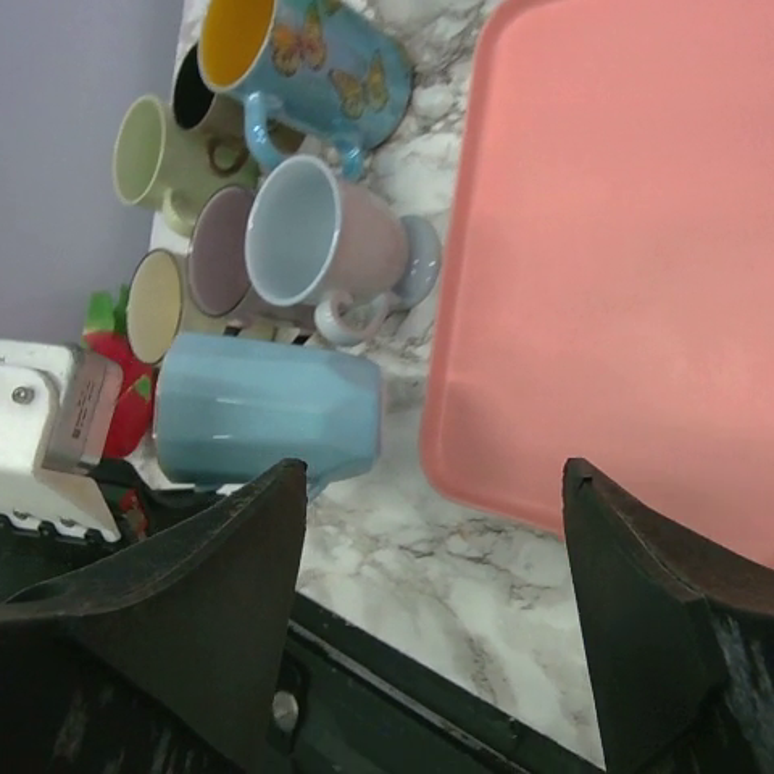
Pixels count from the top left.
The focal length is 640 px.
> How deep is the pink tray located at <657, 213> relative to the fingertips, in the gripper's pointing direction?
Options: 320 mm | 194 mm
194 mm
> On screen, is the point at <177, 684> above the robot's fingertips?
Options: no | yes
no
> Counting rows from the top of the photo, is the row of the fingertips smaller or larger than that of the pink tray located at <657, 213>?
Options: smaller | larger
larger
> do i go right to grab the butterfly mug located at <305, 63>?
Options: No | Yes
No
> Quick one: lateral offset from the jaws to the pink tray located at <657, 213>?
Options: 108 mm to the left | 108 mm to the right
108 mm to the right
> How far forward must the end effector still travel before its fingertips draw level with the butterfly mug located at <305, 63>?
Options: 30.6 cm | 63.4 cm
30.6 cm
